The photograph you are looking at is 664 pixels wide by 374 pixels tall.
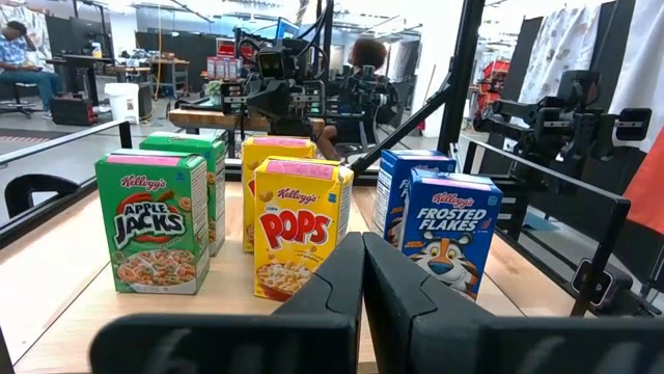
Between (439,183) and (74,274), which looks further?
(74,274)

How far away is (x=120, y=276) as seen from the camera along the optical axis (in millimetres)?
298

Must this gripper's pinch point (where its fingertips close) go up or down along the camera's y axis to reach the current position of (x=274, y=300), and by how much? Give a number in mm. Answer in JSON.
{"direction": "down", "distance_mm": 83}

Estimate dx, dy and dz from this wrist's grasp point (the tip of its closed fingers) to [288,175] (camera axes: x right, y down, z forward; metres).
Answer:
(-0.047, -0.031, 0.163)

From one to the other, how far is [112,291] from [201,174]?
136 millimetres

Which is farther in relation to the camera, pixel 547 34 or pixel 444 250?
pixel 547 34

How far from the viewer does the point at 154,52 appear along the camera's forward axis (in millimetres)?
4530

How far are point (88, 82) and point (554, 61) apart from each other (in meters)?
5.56

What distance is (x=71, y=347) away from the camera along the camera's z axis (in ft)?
0.80

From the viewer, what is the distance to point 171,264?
29.7 cm

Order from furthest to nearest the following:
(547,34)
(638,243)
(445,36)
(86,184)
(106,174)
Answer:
(445,36), (547,34), (638,243), (86,184), (106,174)

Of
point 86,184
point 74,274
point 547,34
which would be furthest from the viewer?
point 547,34

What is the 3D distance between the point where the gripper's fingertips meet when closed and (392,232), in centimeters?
27.7

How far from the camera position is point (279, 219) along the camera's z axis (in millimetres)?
287

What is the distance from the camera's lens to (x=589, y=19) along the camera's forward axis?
247.4 centimetres

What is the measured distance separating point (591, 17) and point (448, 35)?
193.5 centimetres

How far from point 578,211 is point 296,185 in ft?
11.19

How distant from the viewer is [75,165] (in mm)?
3137

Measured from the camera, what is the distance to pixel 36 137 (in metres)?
4.05

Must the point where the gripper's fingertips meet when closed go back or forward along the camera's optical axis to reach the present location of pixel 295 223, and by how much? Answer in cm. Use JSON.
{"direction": "forward", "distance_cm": 17.6}

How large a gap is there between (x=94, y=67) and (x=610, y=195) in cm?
572.5

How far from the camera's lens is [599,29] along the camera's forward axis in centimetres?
239.1

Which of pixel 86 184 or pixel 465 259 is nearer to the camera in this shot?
pixel 465 259

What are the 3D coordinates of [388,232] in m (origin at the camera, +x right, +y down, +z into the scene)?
(0.061, 0.047, 0.380)

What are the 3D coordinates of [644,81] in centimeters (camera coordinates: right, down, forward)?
(192.4, -67.2, 206.3)

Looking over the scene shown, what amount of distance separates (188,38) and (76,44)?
4.653 ft

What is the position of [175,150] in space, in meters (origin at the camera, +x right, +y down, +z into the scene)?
(-0.158, -0.040, 0.335)
